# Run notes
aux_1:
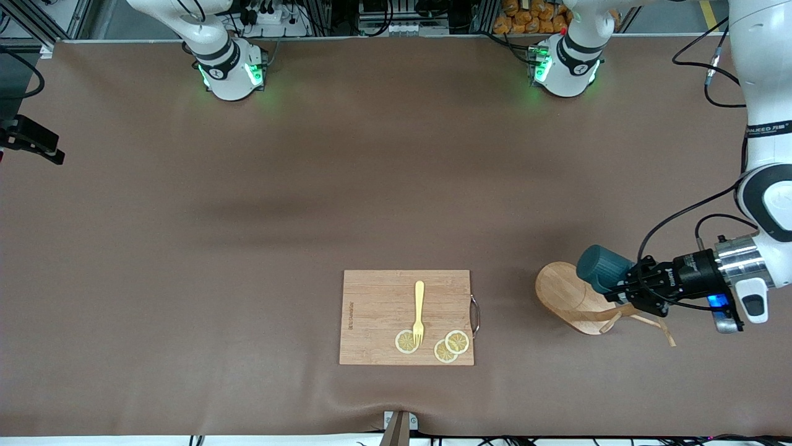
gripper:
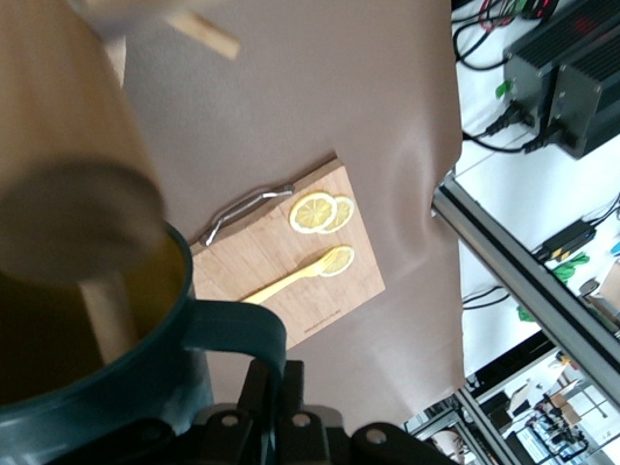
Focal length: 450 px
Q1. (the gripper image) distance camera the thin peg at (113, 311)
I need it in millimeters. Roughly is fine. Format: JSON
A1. {"estimate_mm": 113}

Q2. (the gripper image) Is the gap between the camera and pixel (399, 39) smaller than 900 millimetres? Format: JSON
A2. {"estimate": true}

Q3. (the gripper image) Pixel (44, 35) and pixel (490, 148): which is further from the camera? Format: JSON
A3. {"estimate": "pixel (490, 148)"}

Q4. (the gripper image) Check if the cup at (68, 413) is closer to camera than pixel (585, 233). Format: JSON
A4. {"estimate": true}

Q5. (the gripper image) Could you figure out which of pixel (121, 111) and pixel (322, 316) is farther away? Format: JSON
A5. {"estimate": "pixel (322, 316)"}

